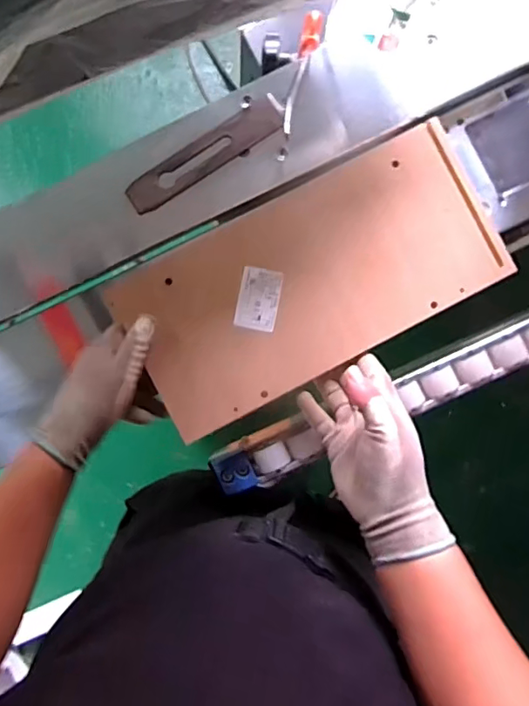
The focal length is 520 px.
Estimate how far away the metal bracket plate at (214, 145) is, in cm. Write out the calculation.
Edges: (129, 202), (280, 103)
Actual span ≈ 18.6 cm
Apparent span = sqrt((280 - 129)^2 + (202 - 103)^2) = 181 px
Depth = focal length * actual span / apparent span = 520 * 18.6 / 181 = 53.4 cm
